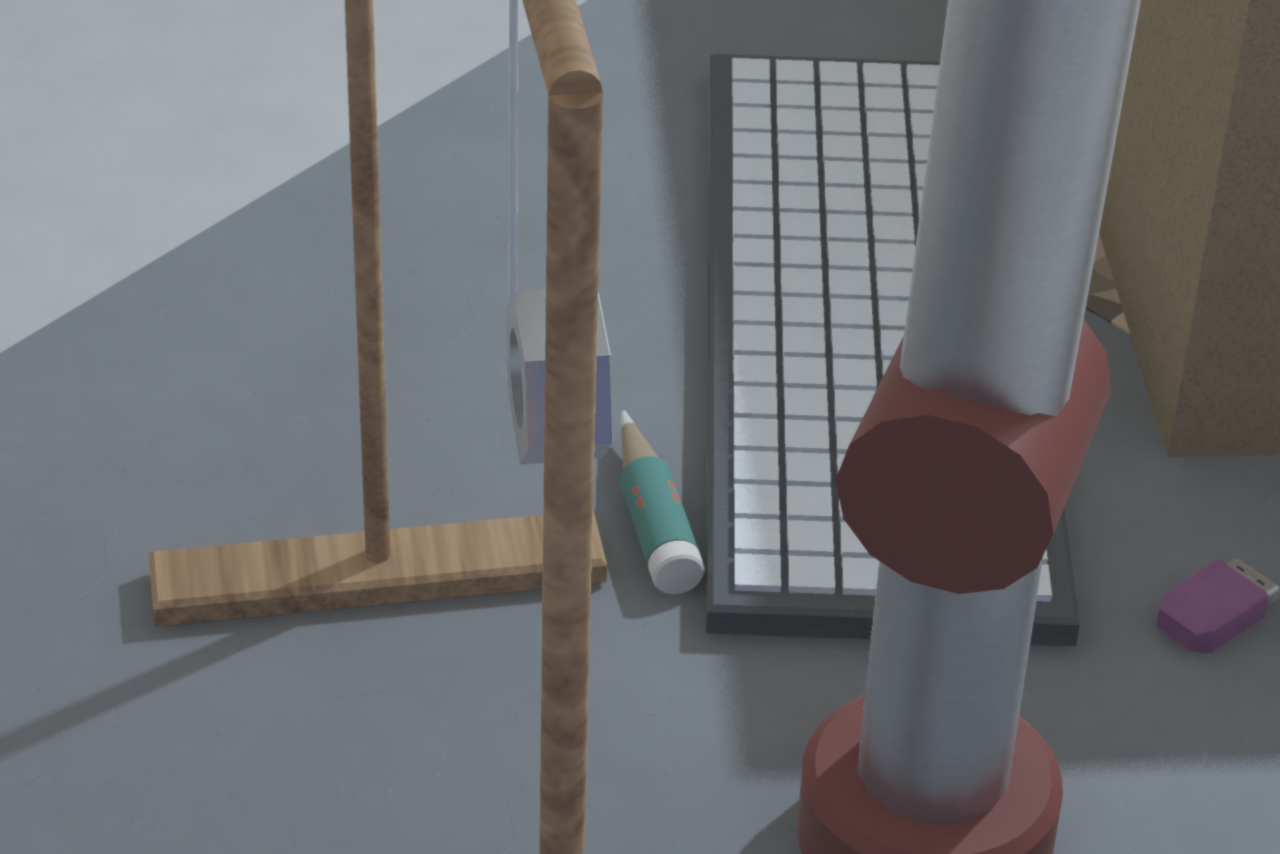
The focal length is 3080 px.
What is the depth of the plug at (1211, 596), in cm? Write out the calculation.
Actual size ~ 2.7 cm
Edge pixels: (1196, 572), (1236, 635)
Size in pixels = sqrt((1236 - 1196)**2 + (635 - 572)**2) = 75 px
Distance from the camera = focal length * actual size / size in pixels = 3080 * 2.7 / 75 = 110.9 cm
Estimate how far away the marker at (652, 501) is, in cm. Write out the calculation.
Actual size ~ 1.8 cm
Edge pixels: (629, 509), (677, 493)
Size in pixels = sqrt((677 - 629)**2 + (509 - 493)**2) = 51 px
Distance from the camera = focal length * actual size / size in pixels = 3080 * 1.8 / 51 = 108.7 cm
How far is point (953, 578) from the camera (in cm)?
88.7
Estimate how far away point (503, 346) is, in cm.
120.5
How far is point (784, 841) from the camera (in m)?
1.007
